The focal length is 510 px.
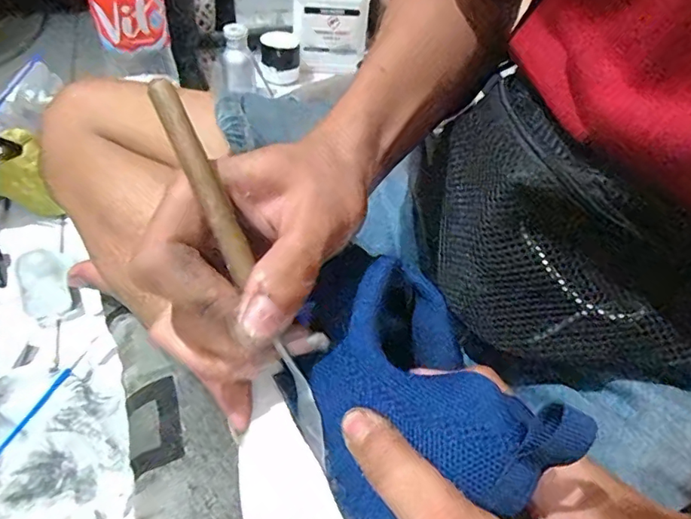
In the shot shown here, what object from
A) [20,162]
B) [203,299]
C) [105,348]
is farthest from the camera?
[20,162]

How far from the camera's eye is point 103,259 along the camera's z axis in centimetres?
41.0

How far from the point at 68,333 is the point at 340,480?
391 millimetres

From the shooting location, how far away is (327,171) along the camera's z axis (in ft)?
0.72

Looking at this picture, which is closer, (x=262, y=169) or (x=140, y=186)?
(x=262, y=169)

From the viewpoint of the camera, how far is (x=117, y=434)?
0.40 metres

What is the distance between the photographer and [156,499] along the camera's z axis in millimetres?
332

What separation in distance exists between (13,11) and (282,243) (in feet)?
3.62

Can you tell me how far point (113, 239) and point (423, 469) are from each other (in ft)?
1.04

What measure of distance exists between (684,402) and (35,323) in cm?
50.7

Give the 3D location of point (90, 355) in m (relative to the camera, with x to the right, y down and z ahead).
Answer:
(-0.224, 0.085, 0.454)

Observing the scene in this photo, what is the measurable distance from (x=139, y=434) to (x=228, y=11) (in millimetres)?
870

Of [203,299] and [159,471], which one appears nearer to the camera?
[203,299]

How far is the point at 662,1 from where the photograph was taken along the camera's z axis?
7.75 inches

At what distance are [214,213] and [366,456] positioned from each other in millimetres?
99

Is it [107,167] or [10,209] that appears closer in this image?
[107,167]

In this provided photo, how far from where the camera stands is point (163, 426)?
0.37 metres

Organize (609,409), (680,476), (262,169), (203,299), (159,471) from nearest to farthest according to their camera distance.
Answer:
(203,299) → (262,169) → (680,476) → (609,409) → (159,471)

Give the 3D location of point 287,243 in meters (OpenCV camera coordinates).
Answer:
(-0.021, -0.006, 0.187)

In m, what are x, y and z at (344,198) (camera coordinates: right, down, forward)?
(0.000, -0.026, 0.216)

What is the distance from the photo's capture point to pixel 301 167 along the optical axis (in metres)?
0.22

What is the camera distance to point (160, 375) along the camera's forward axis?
0.40 m

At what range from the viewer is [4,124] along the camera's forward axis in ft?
1.98
